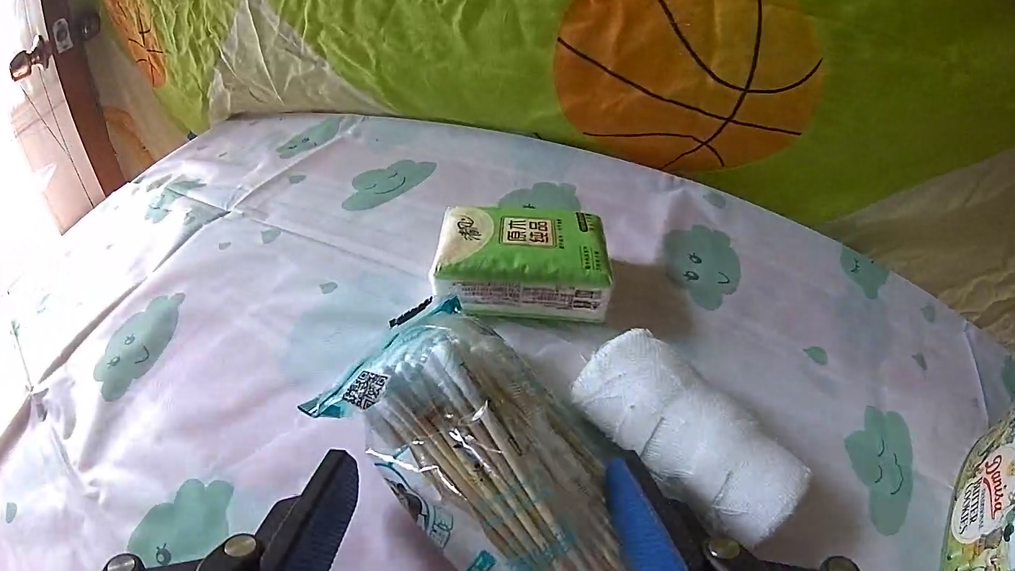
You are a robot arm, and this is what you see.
Q: If the image were flipped only top to bottom, which side of the white gauze roll would the tissue pack be on, right or left?
A: left
Q: If the photo is rotated 180 degrees, on which side of the tissue pack does the white gauze roll appear, right or left?
A: left
Q: Taking the top-left corner as the origin, which would have the minimum y pixel coordinate, the tissue pack or the white gauze roll?
A: the tissue pack
Q: If the items were numbered upward starting from the bottom of the picture, which of the white gauze roll or the tissue pack gets the larger number?
A: the tissue pack
